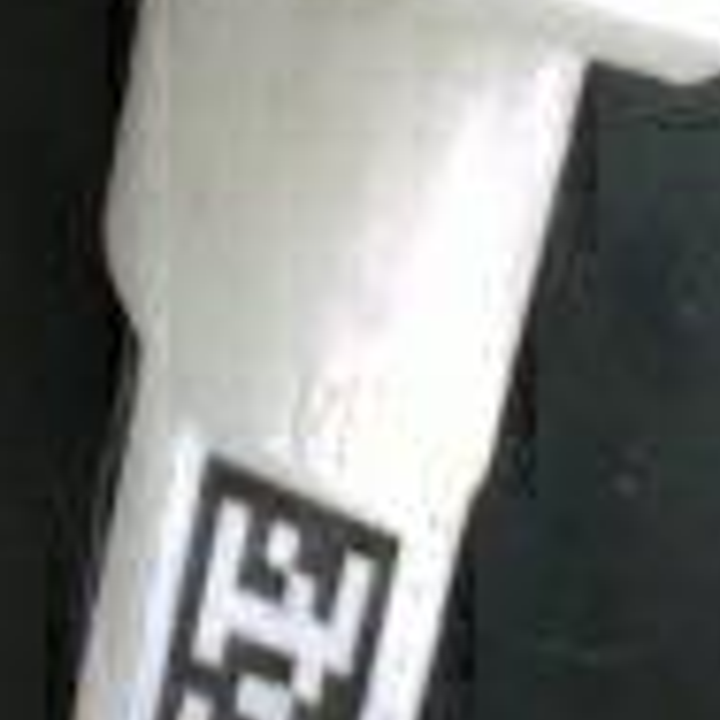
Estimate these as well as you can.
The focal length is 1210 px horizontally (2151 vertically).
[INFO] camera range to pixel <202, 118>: 108 mm
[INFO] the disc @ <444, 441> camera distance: no disc in this image
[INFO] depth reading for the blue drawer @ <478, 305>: no blue drawer in view
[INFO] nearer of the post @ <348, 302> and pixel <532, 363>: the post @ <348, 302>
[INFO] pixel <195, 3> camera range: 108 mm
